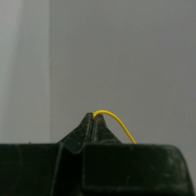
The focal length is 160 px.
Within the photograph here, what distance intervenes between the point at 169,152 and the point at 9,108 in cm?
37.4

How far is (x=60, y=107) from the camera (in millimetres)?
548

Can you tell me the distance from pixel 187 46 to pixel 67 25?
0.299 meters

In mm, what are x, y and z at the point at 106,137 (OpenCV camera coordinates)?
(5, 22, 88)

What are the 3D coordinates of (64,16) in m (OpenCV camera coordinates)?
(-0.086, -0.206, 0.409)

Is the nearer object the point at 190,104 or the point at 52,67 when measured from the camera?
the point at 190,104

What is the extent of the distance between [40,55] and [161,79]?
1.083 ft

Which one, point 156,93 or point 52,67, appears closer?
point 156,93

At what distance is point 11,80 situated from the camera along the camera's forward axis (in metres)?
0.339

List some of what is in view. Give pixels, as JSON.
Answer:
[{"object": "yellow cable", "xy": [118, 119]}]

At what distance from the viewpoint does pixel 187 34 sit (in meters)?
0.357

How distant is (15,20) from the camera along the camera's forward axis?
0.323 meters

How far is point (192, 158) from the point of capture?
47.5 cm

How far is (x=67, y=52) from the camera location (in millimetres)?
455

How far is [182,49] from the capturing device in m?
0.370

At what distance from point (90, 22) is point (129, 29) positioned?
0.099 metres

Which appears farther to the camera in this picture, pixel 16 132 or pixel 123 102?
pixel 123 102

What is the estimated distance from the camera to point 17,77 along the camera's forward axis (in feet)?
1.178
